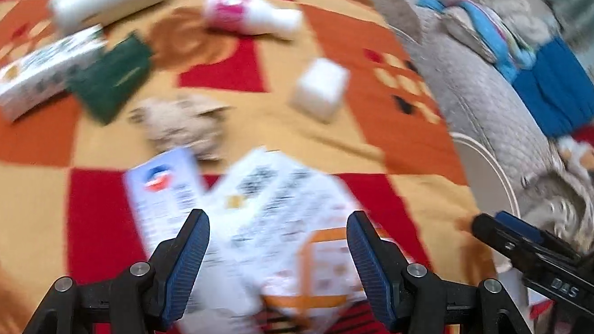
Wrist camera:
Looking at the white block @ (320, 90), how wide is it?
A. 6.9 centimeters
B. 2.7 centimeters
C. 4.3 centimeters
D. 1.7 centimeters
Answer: C. 4.3 centimeters
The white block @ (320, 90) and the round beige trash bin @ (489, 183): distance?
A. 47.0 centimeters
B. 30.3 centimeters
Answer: A. 47.0 centimeters
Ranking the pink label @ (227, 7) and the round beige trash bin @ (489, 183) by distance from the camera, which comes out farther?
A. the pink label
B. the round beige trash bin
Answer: B. the round beige trash bin
